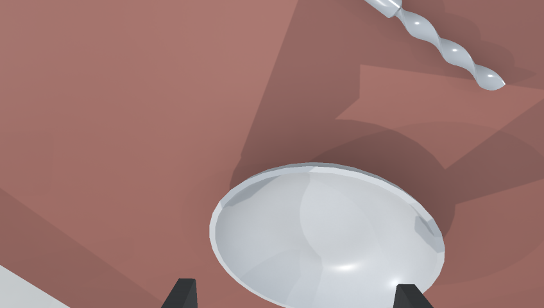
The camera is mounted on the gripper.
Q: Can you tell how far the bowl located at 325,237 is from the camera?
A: I'd estimate 19.5cm.
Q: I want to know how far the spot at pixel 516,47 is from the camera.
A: Its depth is about 12.3cm.
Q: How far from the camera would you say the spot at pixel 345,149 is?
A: Close to 16.2cm.
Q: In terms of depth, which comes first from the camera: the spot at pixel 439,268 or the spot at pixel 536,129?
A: The spot at pixel 536,129 is nearer the lens.
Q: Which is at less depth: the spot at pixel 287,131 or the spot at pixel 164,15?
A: Looks like the spot at pixel 164,15.
